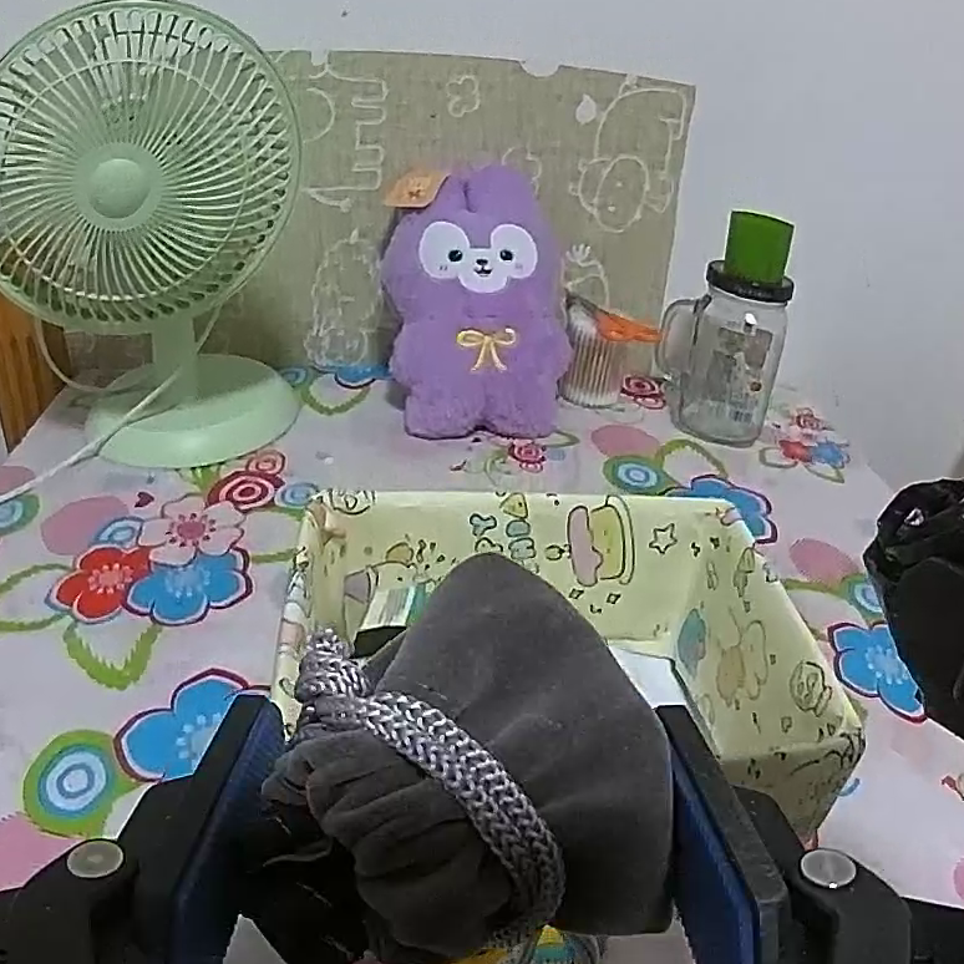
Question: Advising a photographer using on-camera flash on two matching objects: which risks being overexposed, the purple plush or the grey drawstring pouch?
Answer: The grey drawstring pouch.

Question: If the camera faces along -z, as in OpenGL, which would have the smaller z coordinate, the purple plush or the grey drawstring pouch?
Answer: The purple plush.

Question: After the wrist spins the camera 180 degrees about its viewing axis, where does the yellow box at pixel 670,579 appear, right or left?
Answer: Left.

